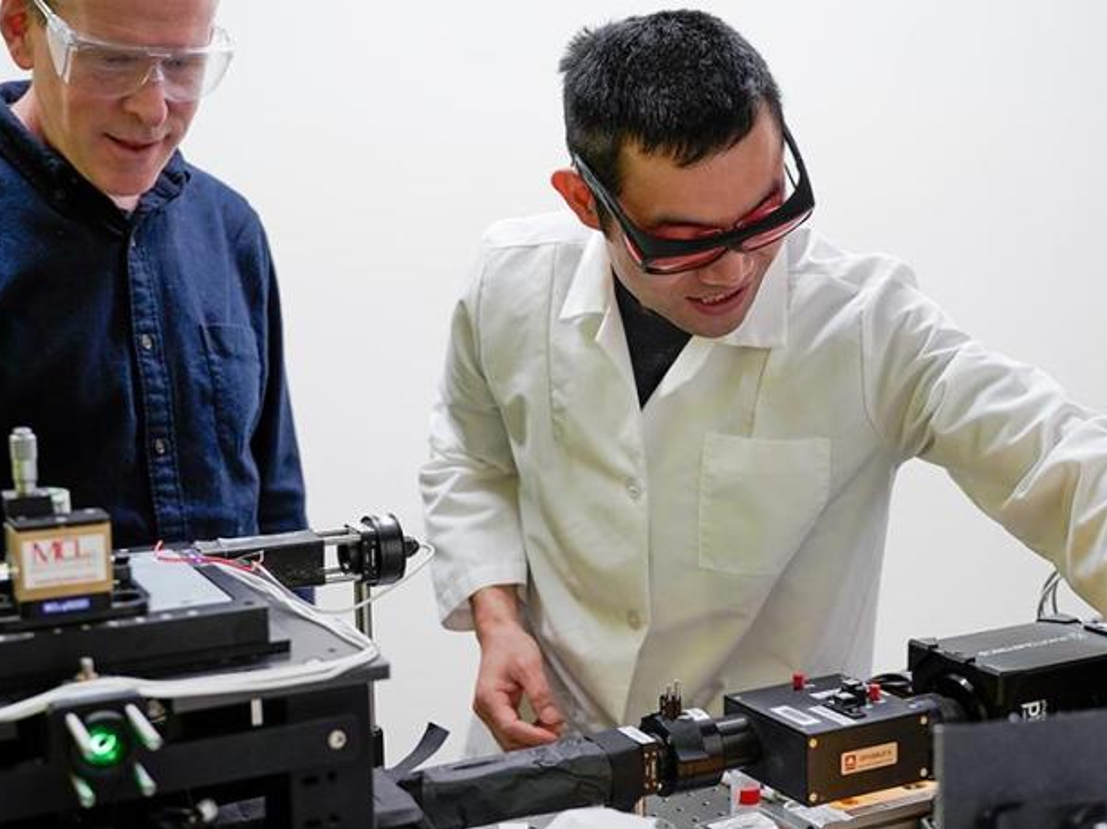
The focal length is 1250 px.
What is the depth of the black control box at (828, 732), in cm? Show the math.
Opposite edges: (755, 760), (963, 717)
True size: about 17.7 cm
Apparent size = sqrt((963 - 755)^2 + (760 - 717)^2) = 212 px
Distance from the camera = focal length * true size / apparent size = 1250 * 17.7 / 212 = 104.4 cm
